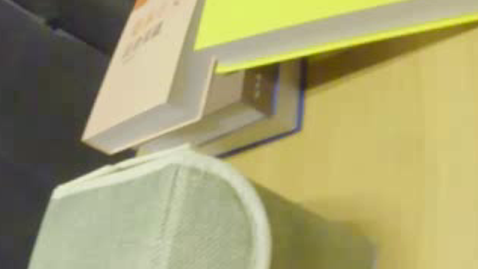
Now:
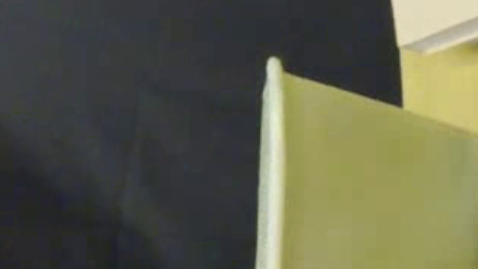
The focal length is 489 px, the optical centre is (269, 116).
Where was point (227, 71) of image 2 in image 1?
[26, 148]
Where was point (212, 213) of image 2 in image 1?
out of view
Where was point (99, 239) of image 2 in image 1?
out of view
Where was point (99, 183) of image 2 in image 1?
out of view
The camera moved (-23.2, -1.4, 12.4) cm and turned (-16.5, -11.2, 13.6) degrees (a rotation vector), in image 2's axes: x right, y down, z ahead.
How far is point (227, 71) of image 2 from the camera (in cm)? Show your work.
Match in image 1: (26, 148)
Lens distortion: too large to triangulate
Depth by eye: about 80.2 cm
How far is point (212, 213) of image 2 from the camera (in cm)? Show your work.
Match in image 1: out of view, so can't triangulate
Depth by eye: about 83.6 cm
